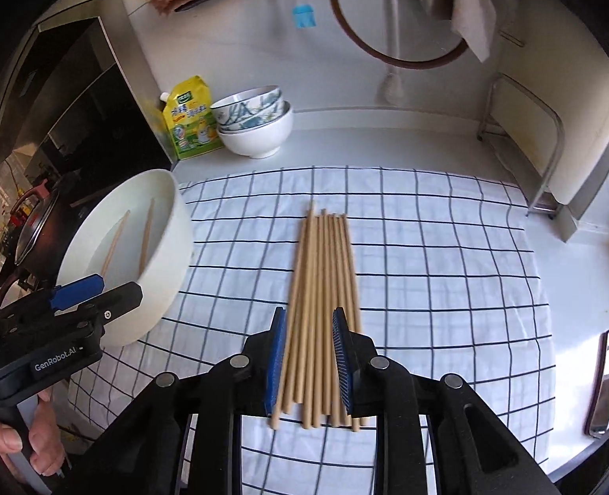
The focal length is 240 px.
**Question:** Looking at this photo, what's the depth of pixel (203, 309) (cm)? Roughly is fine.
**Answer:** 26 cm.

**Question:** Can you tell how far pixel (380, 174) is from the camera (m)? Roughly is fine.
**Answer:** 0.30 m.

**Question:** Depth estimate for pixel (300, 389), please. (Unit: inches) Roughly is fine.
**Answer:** 8 in.

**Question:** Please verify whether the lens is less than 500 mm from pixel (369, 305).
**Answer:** Yes.

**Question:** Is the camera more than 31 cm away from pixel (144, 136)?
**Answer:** Yes.

